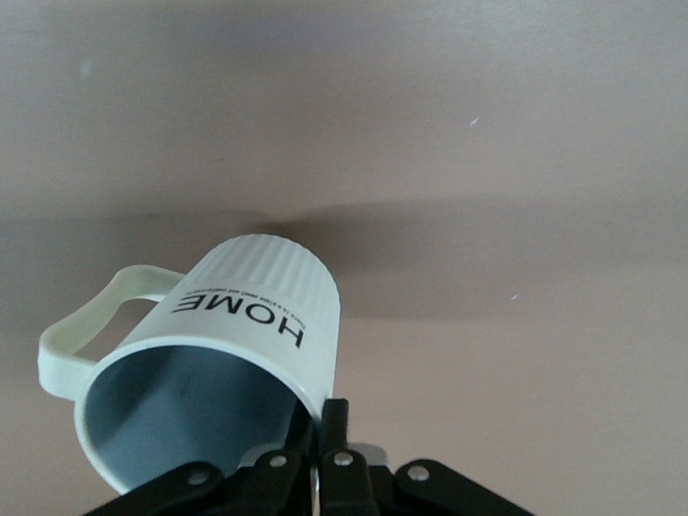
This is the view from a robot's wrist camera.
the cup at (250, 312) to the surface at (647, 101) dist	210 mm
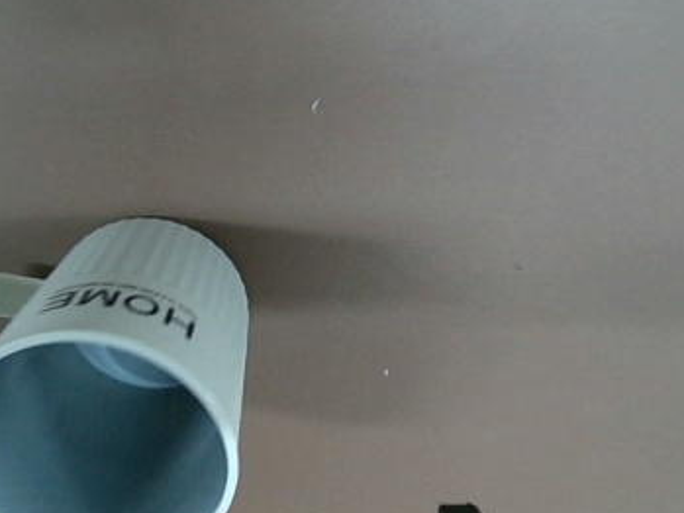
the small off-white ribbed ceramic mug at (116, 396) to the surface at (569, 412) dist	183 mm
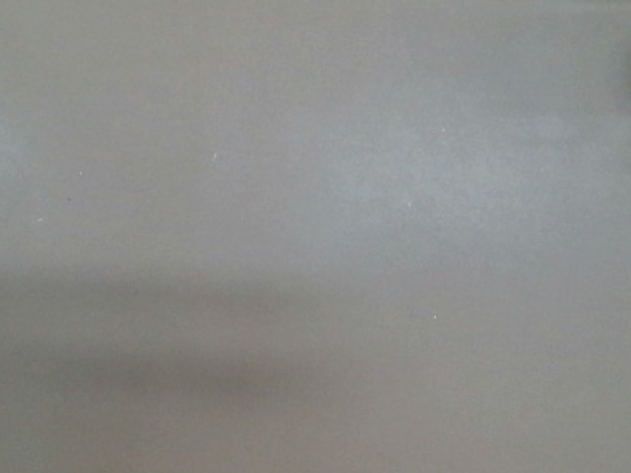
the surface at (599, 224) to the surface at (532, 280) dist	82 mm
